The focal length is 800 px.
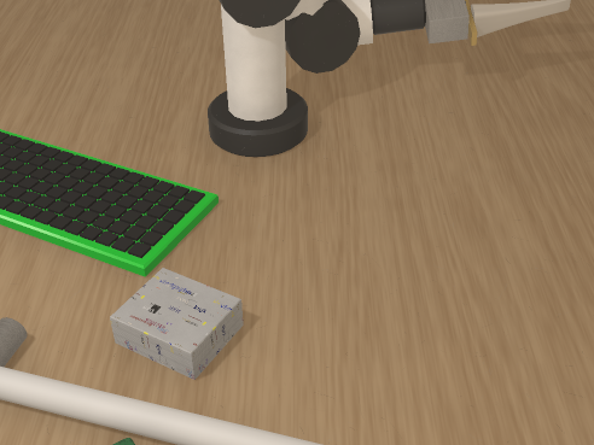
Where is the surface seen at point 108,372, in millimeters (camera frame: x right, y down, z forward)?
(-155, 123, 655)

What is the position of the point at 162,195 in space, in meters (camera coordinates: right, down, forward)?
(-0.138, -0.027, 0.822)

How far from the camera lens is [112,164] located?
0.87 m

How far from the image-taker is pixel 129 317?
0.66 m

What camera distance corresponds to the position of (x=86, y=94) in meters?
1.03

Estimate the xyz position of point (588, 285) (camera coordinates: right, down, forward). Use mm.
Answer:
(263, 57, 731)

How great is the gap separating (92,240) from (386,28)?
1.430 feet

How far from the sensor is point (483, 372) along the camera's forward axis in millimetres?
651

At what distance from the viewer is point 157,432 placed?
1.920 feet

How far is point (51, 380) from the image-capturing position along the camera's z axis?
617mm

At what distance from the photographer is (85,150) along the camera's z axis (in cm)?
92.3

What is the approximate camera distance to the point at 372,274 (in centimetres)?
74.7

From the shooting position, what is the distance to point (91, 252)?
763 mm
